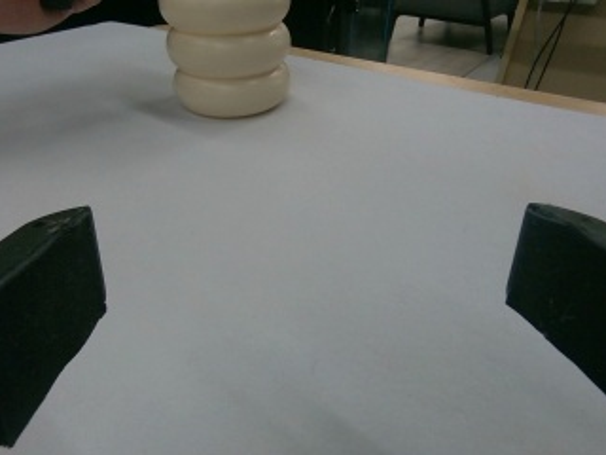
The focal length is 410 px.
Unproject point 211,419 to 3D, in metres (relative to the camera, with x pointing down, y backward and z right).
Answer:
(0.066, -0.139, -0.032)

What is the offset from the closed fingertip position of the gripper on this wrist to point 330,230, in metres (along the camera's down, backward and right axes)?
(-0.005, -0.112, 0.013)

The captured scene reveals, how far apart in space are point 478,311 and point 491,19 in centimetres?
367.6

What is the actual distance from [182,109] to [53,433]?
28.6 centimetres

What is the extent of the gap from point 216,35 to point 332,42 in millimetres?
1494

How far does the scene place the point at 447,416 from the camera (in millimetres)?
143

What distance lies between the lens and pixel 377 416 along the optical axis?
0.14m

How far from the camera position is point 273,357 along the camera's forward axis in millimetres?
160

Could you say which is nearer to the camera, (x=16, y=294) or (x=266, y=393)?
(x=16, y=294)

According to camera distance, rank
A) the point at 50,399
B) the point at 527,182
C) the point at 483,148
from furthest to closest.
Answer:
the point at 483,148, the point at 527,182, the point at 50,399

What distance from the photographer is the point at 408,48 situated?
10.769 ft

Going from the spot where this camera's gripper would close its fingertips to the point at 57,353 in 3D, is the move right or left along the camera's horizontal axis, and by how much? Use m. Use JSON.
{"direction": "left", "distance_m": 0.045}

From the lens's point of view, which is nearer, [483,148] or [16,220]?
[16,220]

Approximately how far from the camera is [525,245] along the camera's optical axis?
89 millimetres

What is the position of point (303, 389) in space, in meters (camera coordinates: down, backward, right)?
(0.059, -0.150, 0.000)

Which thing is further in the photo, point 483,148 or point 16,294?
point 483,148

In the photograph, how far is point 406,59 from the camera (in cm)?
304.1

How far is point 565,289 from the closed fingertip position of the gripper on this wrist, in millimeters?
58

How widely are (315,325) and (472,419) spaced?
2.56 inches

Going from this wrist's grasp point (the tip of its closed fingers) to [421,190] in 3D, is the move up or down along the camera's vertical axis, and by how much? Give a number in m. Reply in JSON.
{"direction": "up", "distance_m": 0.029}

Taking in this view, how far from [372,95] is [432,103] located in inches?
2.15

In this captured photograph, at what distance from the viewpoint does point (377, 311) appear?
180 millimetres

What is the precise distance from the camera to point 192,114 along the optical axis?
1.144ft

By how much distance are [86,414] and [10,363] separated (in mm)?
98

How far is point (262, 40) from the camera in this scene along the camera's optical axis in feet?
1.02

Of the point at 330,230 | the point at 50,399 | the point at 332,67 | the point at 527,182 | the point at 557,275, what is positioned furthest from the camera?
the point at 332,67

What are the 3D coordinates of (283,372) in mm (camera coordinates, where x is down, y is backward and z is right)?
(54, -154, -8)
